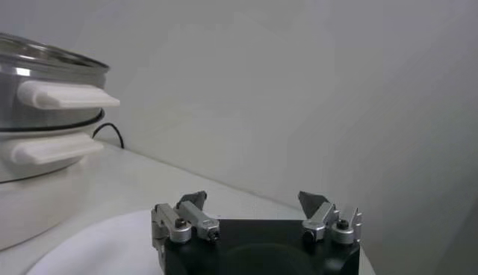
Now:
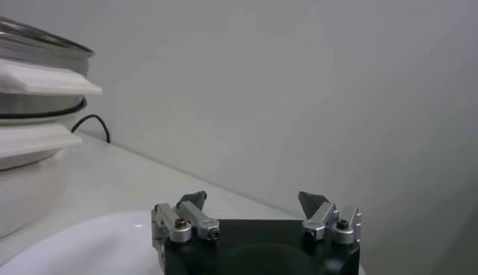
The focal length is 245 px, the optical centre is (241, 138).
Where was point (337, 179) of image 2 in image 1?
[340, 176]
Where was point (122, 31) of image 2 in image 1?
[132, 42]
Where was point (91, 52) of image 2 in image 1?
[107, 67]
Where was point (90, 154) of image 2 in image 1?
[106, 159]
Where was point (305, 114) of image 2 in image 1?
[307, 114]
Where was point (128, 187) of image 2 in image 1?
[143, 188]
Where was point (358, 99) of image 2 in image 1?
[358, 98]
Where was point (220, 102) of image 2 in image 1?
[226, 105]
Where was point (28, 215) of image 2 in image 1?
[58, 215]
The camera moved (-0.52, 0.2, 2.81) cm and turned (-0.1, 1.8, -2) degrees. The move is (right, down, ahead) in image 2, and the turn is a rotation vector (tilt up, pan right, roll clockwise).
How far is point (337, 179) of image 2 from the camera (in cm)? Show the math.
Same point in image 1: (340, 176)
Lens distortion: small
Without the rotation = (340, 176) rotated by (0.1, -1.8, 2) degrees = (330, 178)
Parallax in x = 330 - 337 = -7 px, too small to triangulate
Estimated depth ≈ 53.3 cm
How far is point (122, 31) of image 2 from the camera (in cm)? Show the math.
Same point in image 1: (132, 42)
Lens distortion: small
Without the rotation = (132, 42) rotated by (0.1, -1.8, 2) degrees = (126, 36)
Parallax in y = 36 - 31 = 5 px, too small to triangulate
Estimated depth ≈ 56.5 cm
